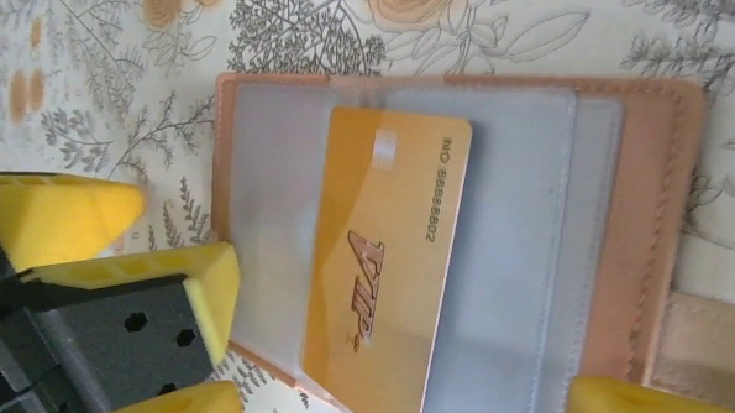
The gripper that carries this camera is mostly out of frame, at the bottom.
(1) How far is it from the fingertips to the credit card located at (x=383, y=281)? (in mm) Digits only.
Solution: 41
